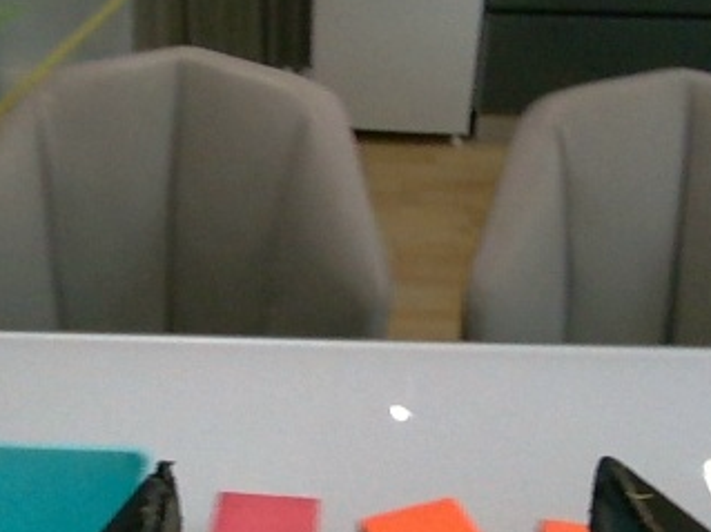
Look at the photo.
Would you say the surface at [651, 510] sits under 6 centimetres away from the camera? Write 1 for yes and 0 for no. 0
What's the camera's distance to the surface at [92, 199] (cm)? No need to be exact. roughly 94 centimetres
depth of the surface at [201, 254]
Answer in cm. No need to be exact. roughly 95 centimetres
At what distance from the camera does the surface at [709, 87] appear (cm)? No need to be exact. roughly 99 centimetres
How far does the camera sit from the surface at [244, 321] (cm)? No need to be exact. roughly 95 centimetres
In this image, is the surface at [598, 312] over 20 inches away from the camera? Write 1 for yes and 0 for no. 1
